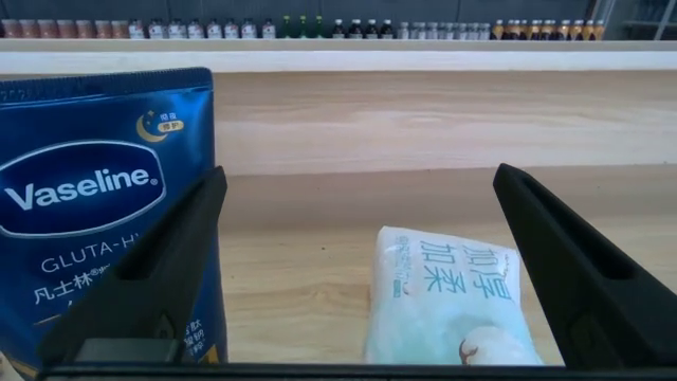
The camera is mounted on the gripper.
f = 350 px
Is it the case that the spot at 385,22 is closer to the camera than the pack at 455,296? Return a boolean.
False
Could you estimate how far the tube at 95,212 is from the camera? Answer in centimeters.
The depth is 10.1 centimeters.
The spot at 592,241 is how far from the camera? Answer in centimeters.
Roughly 8.5 centimeters from the viewpoint.
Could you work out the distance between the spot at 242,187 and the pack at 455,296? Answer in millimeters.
My estimate is 291 millimeters.
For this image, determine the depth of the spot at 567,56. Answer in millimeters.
I'd say 317 millimeters.
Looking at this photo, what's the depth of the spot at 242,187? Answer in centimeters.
About 41.3 centimeters.
